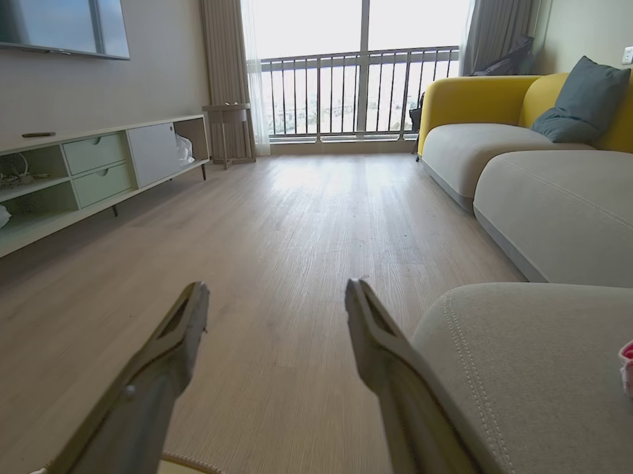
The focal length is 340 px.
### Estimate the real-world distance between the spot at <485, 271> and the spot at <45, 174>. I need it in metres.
1.747 metres.

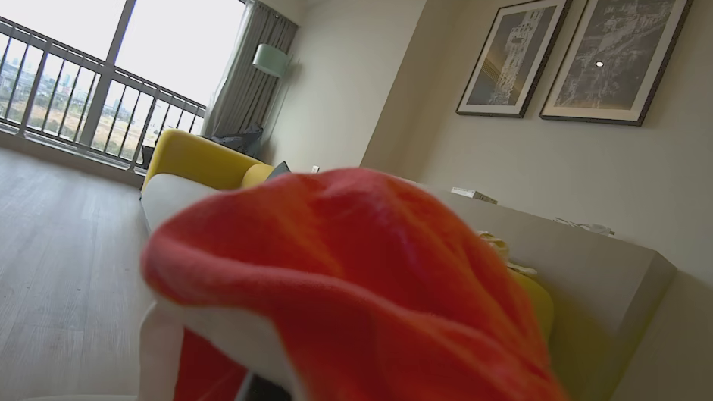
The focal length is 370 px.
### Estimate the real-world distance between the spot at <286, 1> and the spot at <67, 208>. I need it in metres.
2.534 metres.

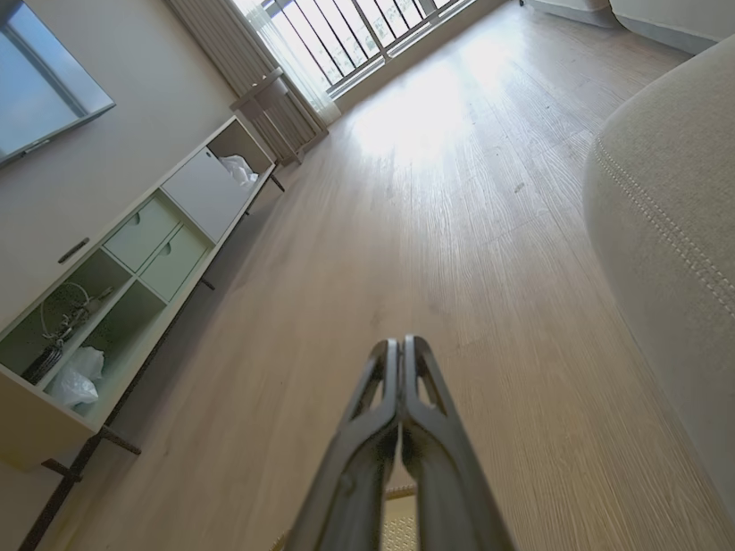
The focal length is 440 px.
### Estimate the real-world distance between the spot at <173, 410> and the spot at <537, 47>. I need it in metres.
1.932 metres.

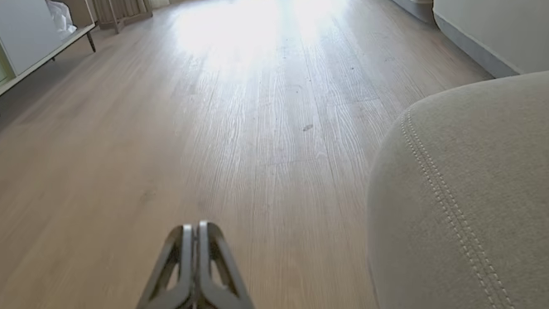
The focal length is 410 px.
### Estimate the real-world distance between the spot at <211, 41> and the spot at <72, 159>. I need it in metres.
1.134 metres.

